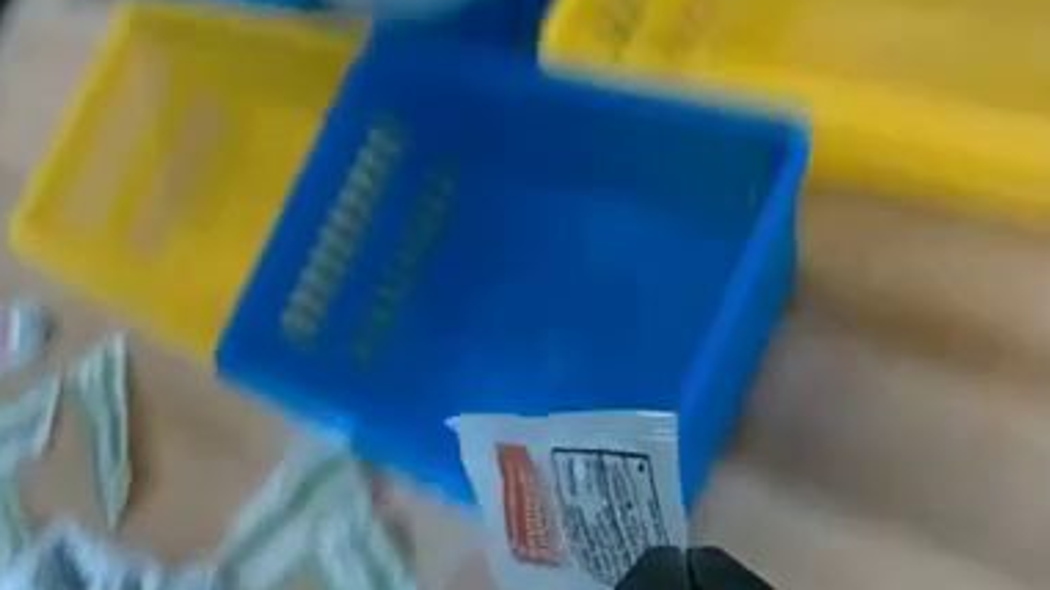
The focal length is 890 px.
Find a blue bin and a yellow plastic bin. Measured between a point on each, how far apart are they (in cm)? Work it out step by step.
Blue bin: at (527, 263), depth ≈ 29.2 cm
Yellow plastic bin: at (161, 183), depth ≈ 37.8 cm
Gap in the image plane ≈ 17.2 cm
Depth gap = 37.8 − 29.2 = 8.6 cm
Straight-line distance = √(gap in the image plane² + depth gap²) = √(17.2² + 8.6²) = 19.2 cm
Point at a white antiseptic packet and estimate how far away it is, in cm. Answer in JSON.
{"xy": [577, 483], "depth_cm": 13.1}
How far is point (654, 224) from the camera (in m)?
0.275
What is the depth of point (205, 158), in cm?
38.6
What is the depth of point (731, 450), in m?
0.251
